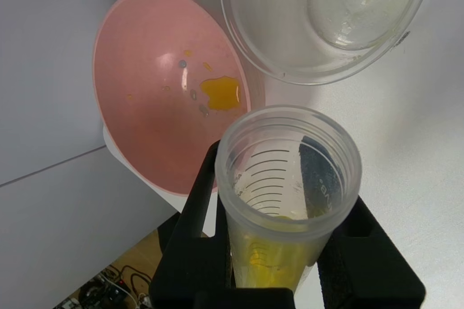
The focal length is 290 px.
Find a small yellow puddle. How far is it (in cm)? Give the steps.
Location: (221, 92)
Endpoints: (218, 78), (224, 110)
Size in pixels = sqrt((224 - 218)^2 + (110 - 78)^2) = 33 px
True size ≈ 2.9 cm
Depth = focal length * true size / size in pixels = 290 * 2.9 / 33 = 25.5 cm
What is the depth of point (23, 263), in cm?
41.7
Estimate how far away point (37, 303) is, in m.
0.521
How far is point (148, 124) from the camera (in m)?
0.272
